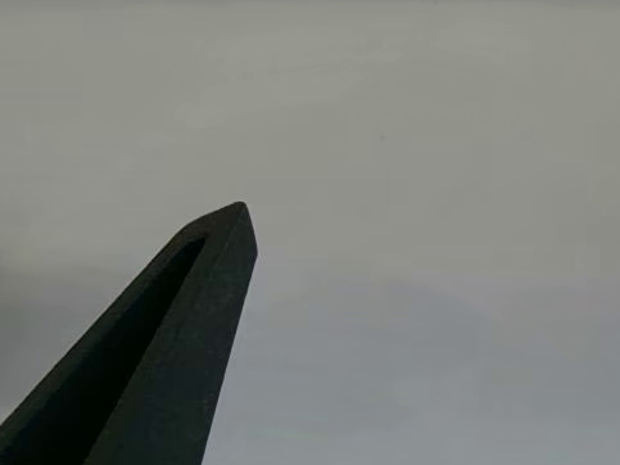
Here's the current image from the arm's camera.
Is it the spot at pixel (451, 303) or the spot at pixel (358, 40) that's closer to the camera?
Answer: the spot at pixel (451, 303)
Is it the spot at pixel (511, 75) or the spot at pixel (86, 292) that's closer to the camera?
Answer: the spot at pixel (86, 292)
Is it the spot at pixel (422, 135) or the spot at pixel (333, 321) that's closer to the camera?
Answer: the spot at pixel (333, 321)
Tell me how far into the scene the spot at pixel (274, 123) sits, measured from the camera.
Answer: ~0.553 metres
